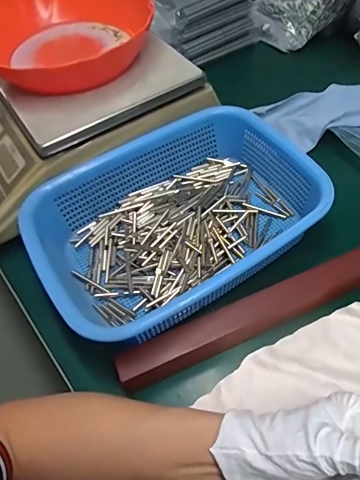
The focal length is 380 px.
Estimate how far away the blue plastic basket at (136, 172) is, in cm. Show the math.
Edge pixels: (44, 290), (312, 158)
Physical size ≈ 32.5 cm
Apparent size = √((312 - 44)² + (290 - 158)²) = 299 px
Depth = focal length × physical size / apparent size = 380 × 32.5 / 299 = 41.3 cm
